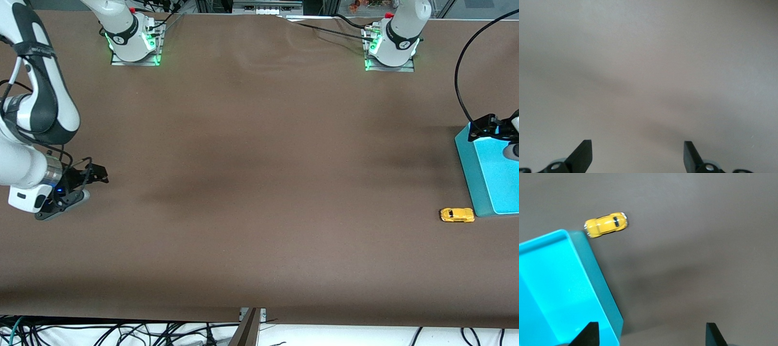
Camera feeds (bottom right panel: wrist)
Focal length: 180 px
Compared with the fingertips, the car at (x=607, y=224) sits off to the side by 13.9 cm left.
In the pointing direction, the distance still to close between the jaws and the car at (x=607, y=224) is 31.4 cm.
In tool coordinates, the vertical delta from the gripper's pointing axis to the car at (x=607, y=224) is 11.9 cm up.
